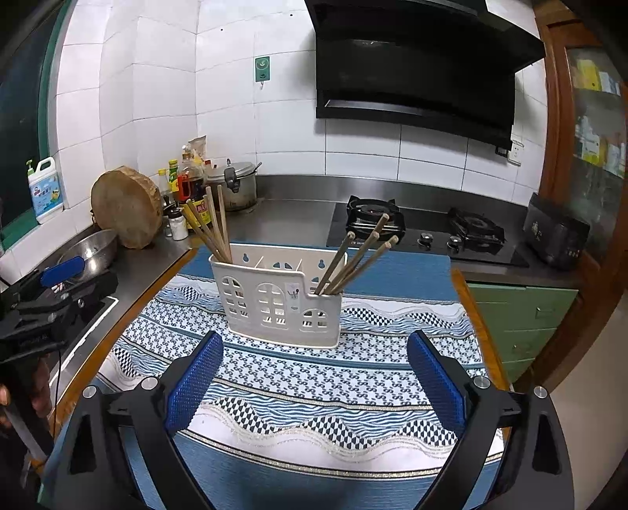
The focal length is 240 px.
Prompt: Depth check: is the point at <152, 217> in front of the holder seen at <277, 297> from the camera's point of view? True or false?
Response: False.

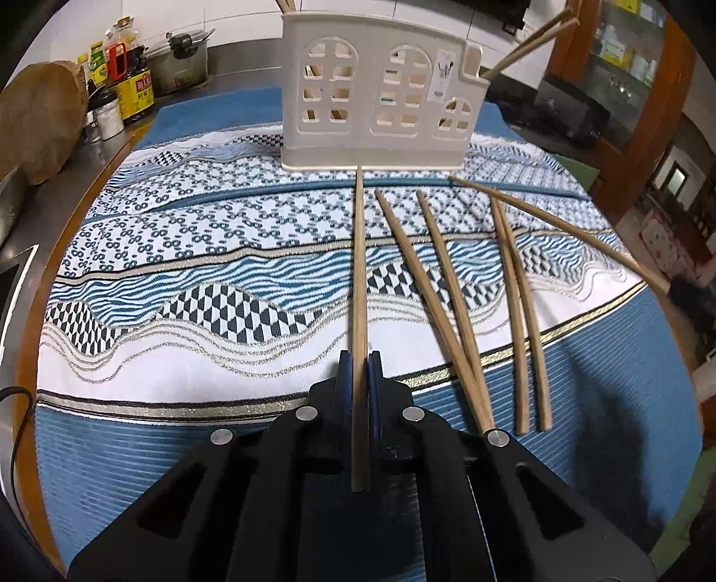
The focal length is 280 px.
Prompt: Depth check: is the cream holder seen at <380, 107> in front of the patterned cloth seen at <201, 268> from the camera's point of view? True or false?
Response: False.

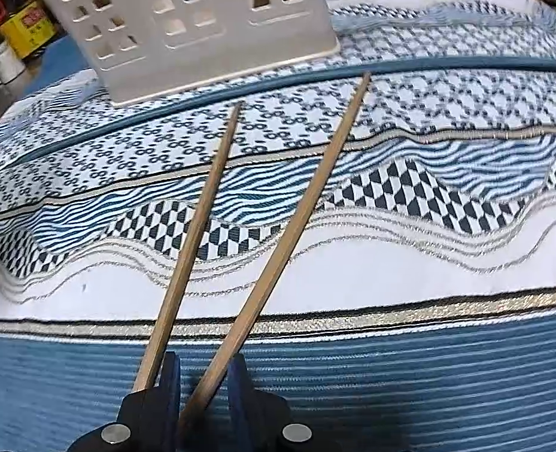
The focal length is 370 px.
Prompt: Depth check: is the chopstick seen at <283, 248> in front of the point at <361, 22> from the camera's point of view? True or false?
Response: True.

